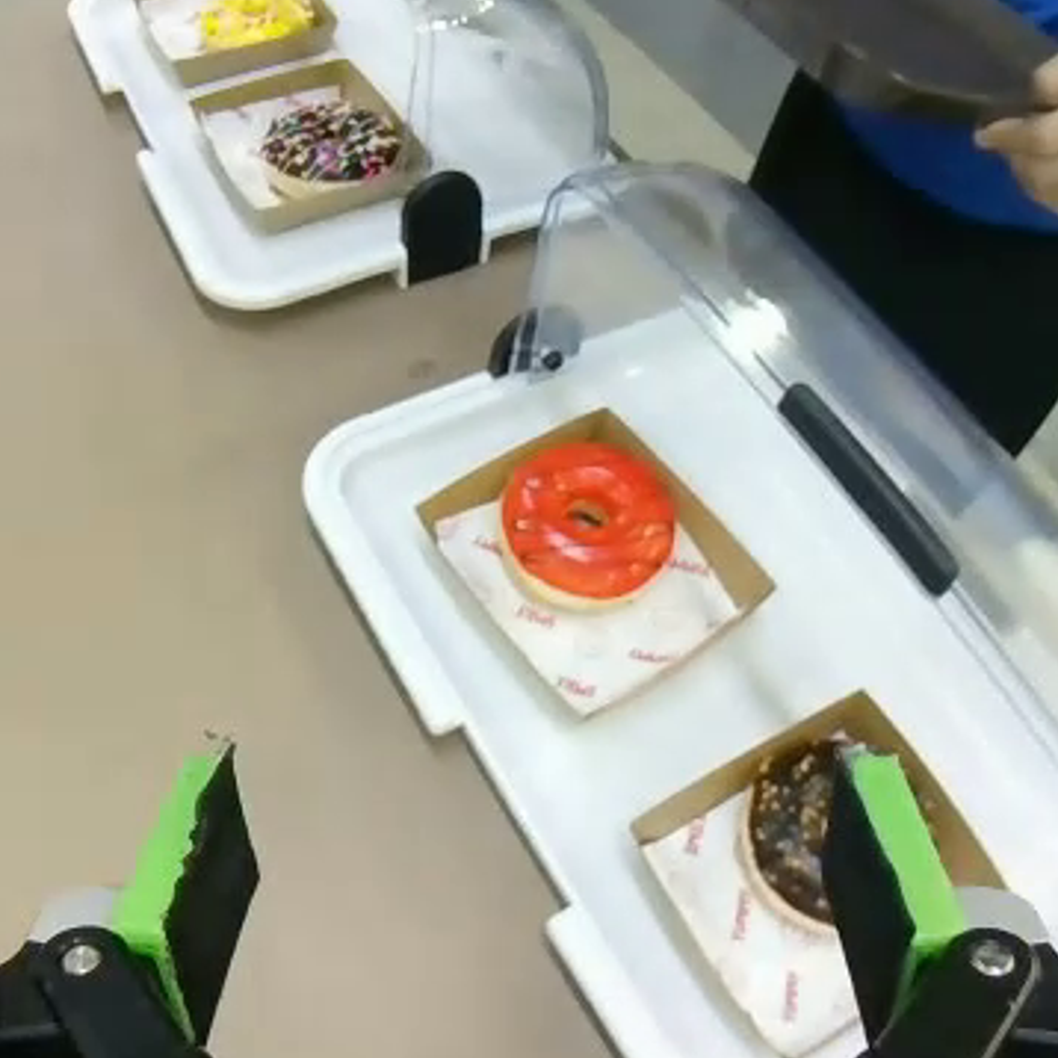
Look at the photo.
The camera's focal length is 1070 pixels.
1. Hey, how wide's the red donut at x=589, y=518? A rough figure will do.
Roughly 87 millimeters.
